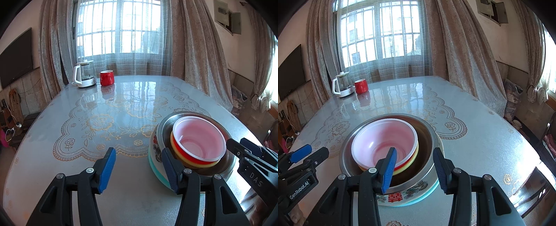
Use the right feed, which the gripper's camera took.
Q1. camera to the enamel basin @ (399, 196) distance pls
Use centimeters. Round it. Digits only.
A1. 12

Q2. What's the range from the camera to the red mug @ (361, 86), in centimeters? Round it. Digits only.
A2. 60

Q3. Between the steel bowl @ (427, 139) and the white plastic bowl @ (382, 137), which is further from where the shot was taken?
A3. white plastic bowl

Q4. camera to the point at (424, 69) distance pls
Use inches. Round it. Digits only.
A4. 43

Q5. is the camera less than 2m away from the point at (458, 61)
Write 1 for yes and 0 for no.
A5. 1

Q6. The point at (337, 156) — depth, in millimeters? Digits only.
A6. 230

